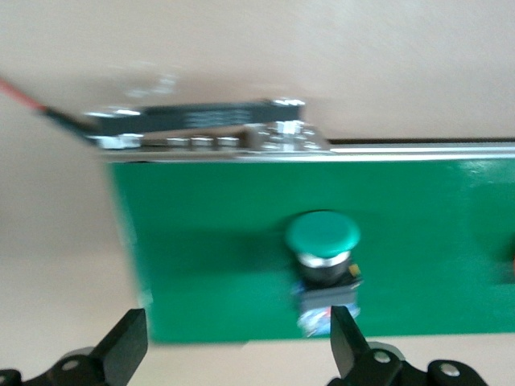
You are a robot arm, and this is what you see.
how far the green-capped button seen at (x=323, y=234) from gripper fingers
(in centimeters) Round it. Answer in JSON. Answer: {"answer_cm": 7}
